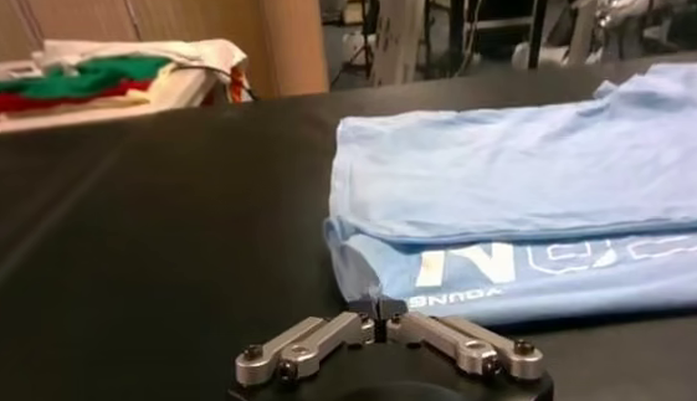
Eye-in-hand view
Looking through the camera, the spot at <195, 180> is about 45.7 centimetres away.
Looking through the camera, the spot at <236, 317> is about 27.0 centimetres away.
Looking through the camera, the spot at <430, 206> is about 33.5 centimetres away.
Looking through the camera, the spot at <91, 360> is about 25.7 centimetres away.
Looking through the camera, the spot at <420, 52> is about 246.4 centimetres away.
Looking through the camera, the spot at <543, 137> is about 41.3 centimetres away.
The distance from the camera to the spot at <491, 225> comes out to 30.2 centimetres.
